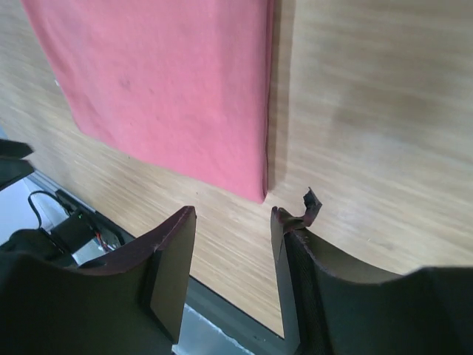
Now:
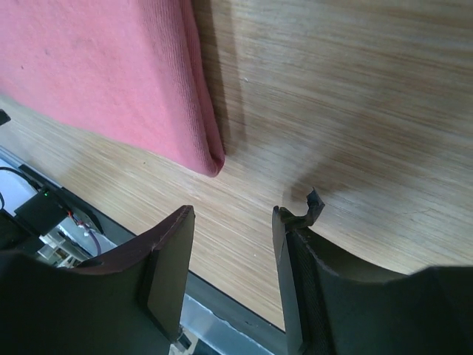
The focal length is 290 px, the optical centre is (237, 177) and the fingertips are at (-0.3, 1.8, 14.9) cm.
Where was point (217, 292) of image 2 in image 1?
[231, 307]
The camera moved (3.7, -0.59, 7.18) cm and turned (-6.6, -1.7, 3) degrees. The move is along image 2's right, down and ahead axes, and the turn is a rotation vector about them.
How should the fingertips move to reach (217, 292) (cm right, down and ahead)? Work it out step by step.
Match in image 1: (231, 307)
Lens distortion: small
With the camera's turn undone = (231, 307) rotated by (6.6, 1.7, -3) degrees = (245, 269)
Parallax in x = 245 - 217 = 28 px
Pixels from centre = 245 - 237 = 8 px
Depth = (focal length * move right - pixels from centre * move ahead) / parallax = (290 * 3.7 - 8 * 7.18) / 28 = (1073 - 57.44) / 28 = 1015.56 / 28 = 36.3 cm
Right of the camera = (x - centre x) * depth / focal length = (217 - 237) * 36.3 / 290 = -2.5 cm
Down from the camera = (y - centre y) * depth / focal length = (292 - 177) * 36.3 / 290 = 14.4 cm
From the fingertips = (right, down, depth) - fingertips = (-2.5, 14.4, 36.3) - (-0.3, 1.8, 14.9) = (-2.2, 12.6, 21.4) cm
Would the fingertips close on that exact spot? no
